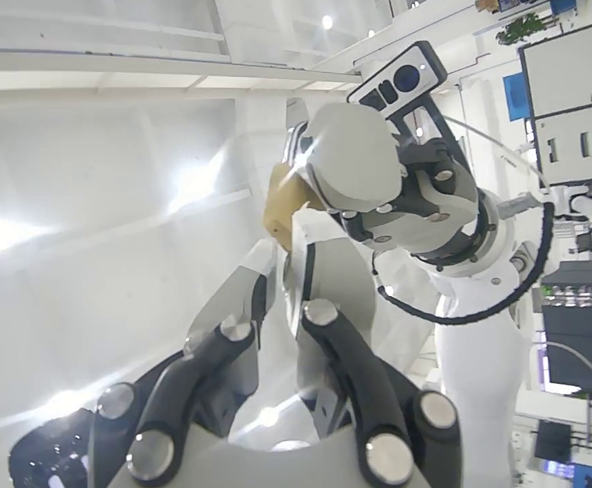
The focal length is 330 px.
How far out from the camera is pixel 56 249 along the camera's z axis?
2230mm

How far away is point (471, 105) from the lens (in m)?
5.49

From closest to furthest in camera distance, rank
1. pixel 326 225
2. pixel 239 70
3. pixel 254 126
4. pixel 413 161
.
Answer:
pixel 326 225 < pixel 413 161 < pixel 239 70 < pixel 254 126

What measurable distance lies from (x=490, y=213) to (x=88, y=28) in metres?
3.44

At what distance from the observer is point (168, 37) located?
118.10 inches

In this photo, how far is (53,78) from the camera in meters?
1.91

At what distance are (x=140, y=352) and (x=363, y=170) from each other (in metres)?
3.00

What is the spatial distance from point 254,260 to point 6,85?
8.645ft

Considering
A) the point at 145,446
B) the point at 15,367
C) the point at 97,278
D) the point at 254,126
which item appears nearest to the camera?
the point at 145,446

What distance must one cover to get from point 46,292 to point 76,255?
0.35m

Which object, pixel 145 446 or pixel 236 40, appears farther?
pixel 236 40

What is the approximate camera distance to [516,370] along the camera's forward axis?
35.1cm

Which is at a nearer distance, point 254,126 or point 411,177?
point 411,177

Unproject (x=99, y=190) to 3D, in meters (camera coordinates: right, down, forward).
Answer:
(-1.637, -0.456, 2.550)

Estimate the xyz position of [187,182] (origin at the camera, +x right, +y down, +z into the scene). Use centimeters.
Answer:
(-105.7, -62.7, 316.4)

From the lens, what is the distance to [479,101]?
542.0 centimetres

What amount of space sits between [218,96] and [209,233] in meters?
1.40

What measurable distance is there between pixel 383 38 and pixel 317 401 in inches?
202.91

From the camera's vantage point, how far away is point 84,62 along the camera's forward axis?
189.4 cm

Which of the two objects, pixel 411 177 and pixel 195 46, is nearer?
pixel 411 177

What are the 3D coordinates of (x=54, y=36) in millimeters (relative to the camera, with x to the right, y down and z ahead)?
(-1922, -1681, 2284)

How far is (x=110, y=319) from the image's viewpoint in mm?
2536

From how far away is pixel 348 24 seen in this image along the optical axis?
5.29m
